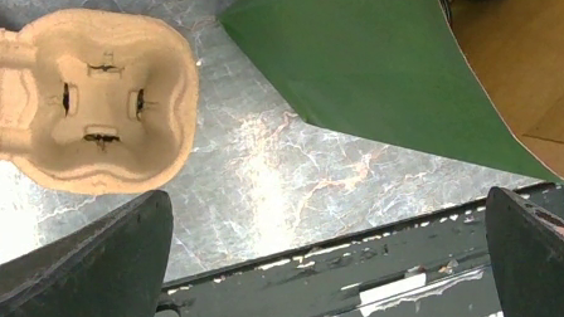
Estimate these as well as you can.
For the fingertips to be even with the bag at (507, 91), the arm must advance 12 cm.
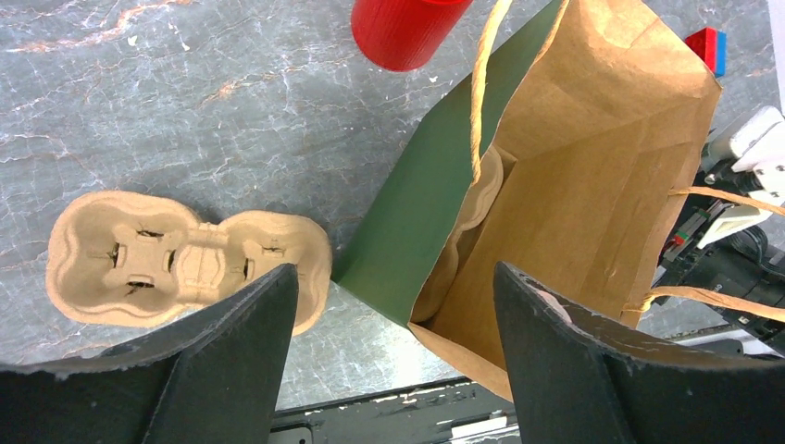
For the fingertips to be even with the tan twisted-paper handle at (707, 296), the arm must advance 4 cm.
